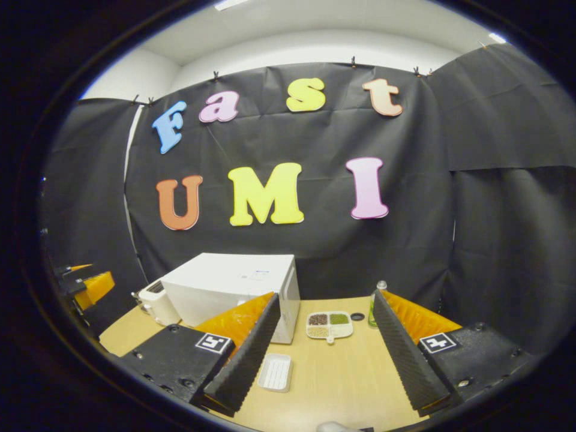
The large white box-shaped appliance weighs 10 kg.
### Who is nearer to the camera, the spot at pixel (272,126) or the spot at pixel (287,345)?
the spot at pixel (287,345)

### Can you tell how far the point seen at (357,316) is from the camera? Roughly is fine.
59cm

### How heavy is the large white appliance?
The large white appliance weighs 10 kg.

### In this picture, how far from the camera is the spot at pixel (245,146)? Roughly is fine.
85cm

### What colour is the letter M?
Bright yellow

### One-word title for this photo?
Workspace

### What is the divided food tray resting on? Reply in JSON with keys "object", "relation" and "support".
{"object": "divided food tray", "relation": "on", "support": "table"}

